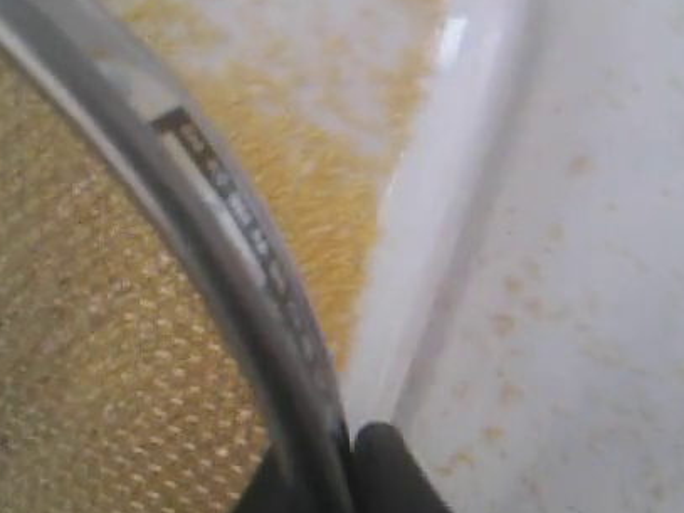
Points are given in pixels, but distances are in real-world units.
The vector from the spot at pixel [331, 125] to the spot at pixel [325, 251] has a length of three centimetres.
Measured in 3D, the distance from the spot at pixel [538, 167] to the spot at pixel [447, 246] is three centimetres.
Straight-line distance, the spot at pixel [358, 323] to the spot at pixel [627, 187]: seven centimetres.
The spot at pixel [627, 187] lies at roughly nineteen centimetres from the camera.
The distance between the camera and the spot at pixel [331, 125] comes out to eighteen centimetres.
Measured from the camera, the spot at pixel [358, 323] is nineteen centimetres away.
The range from the camera to the spot at pixel [236, 121] is eighteen centimetres.
